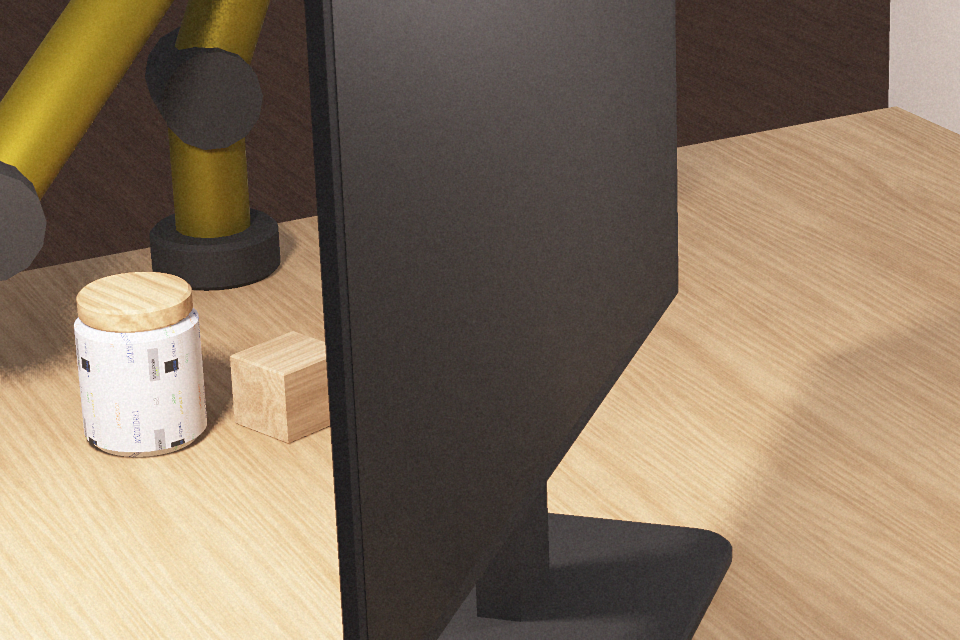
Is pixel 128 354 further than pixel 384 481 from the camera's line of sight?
Yes

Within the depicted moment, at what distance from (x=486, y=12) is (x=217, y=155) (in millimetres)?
706

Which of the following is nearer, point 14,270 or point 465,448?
point 465,448

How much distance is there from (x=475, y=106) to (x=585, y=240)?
22.5 centimetres

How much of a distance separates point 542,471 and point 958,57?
0.920 meters

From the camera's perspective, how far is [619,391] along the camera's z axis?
1.841 metres

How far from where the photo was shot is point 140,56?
5.657 meters

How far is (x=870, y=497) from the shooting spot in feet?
5.501

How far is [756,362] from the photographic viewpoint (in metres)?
1.879

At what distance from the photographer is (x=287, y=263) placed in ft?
6.859

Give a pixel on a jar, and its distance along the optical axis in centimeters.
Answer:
(140, 364), 174.2 centimeters

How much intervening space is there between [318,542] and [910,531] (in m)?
0.344

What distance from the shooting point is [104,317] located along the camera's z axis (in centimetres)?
173.7

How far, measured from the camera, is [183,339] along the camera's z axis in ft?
5.751

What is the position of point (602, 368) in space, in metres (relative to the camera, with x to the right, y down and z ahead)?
(0.070, 0.028, 1.606)

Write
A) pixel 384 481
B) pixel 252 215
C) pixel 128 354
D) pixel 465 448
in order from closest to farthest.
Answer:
pixel 384 481 < pixel 465 448 < pixel 128 354 < pixel 252 215

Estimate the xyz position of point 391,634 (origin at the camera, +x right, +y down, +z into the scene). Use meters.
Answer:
(-0.040, 0.143, 1.284)

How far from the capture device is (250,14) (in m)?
1.997
